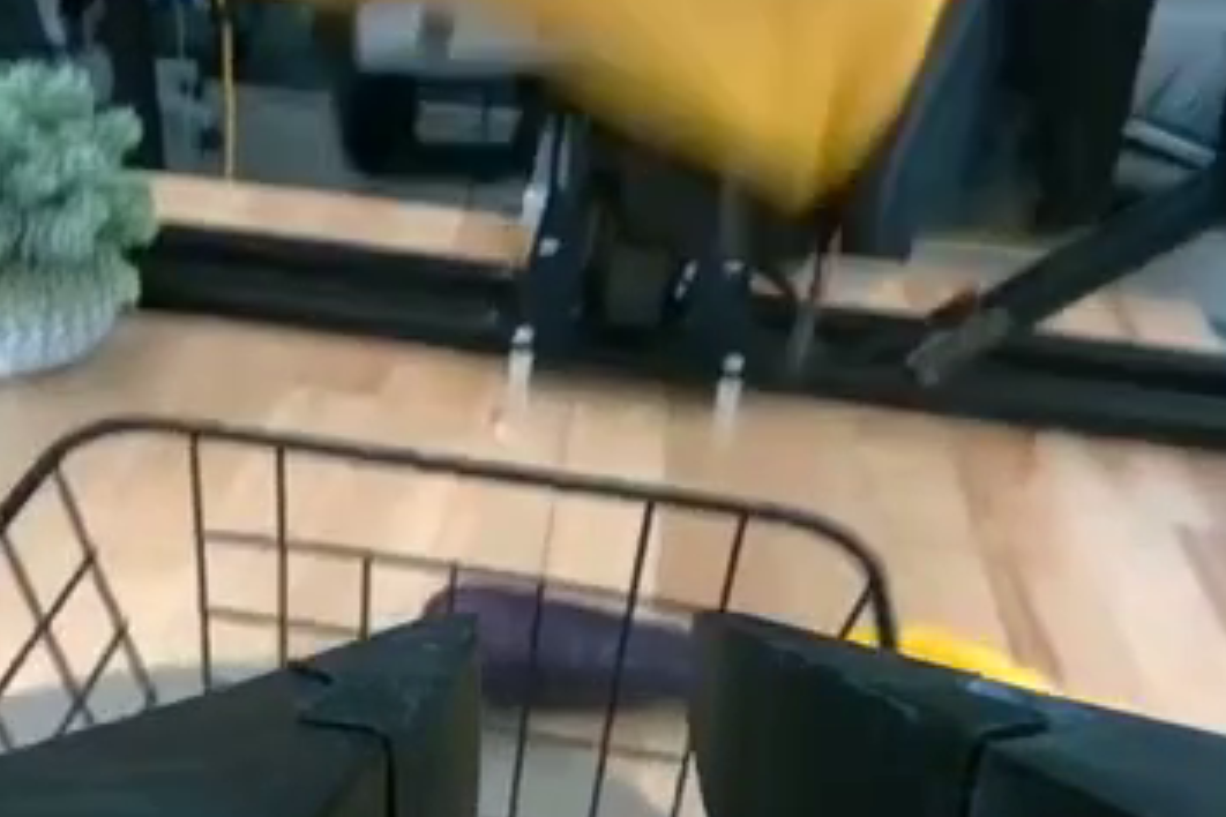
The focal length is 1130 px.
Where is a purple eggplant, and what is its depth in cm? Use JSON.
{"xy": [545, 638], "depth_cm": 39.9}
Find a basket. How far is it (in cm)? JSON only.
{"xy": [129, 527], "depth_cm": 48.8}
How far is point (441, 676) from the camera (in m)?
0.077
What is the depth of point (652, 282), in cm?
61.1
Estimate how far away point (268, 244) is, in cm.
68.2
